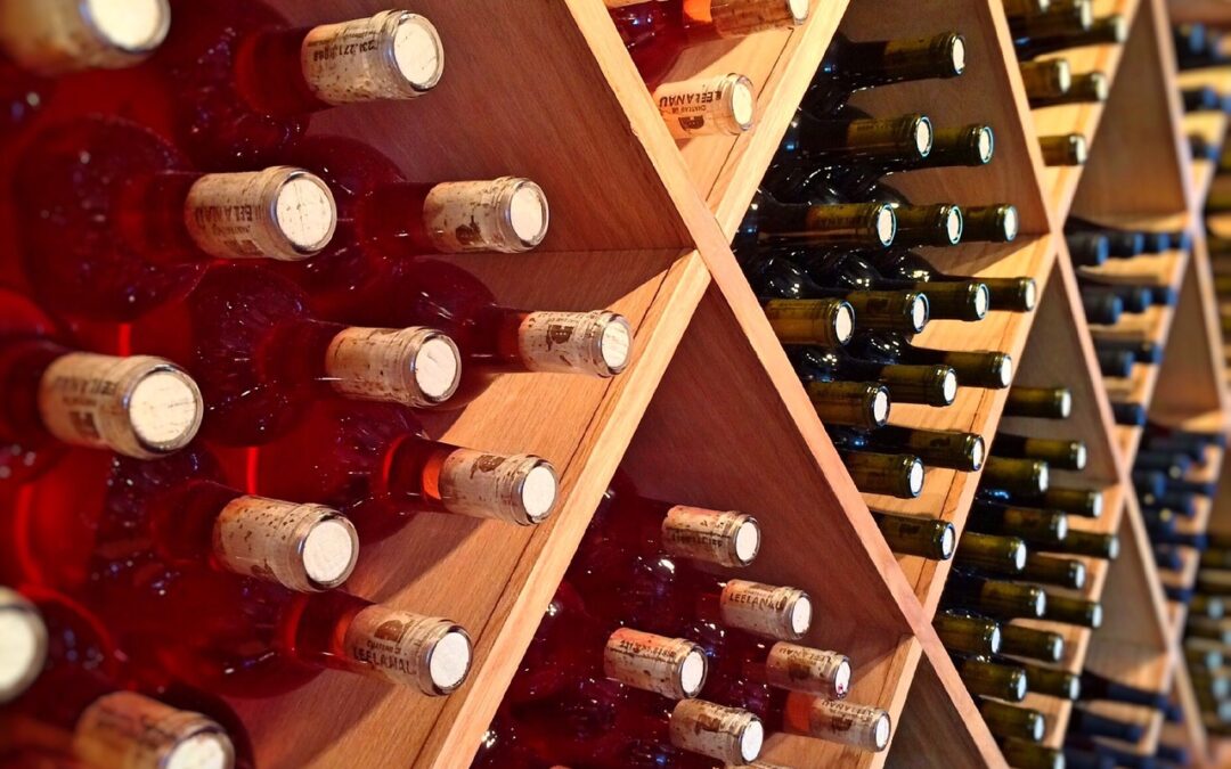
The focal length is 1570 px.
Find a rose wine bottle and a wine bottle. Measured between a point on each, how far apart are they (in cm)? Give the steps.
Rose wine bottle: at (279, 635), depth ≈ 55.0 cm
Wine bottle: at (396, 471), depth ≈ 58.3 cm
Offset in the image plane ≈ 6.7 cm
Depth offset = 58.3 - 55.0 = 3.3 cm
Straight-line distance = √(offset in the image plane² + depth offset²) = √(6.7² + 3.3²) = 7.5 cm
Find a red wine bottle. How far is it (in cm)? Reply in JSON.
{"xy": [288, 354], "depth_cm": 55.5}
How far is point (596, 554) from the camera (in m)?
0.702
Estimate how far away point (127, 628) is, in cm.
51.5
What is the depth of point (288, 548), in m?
0.492
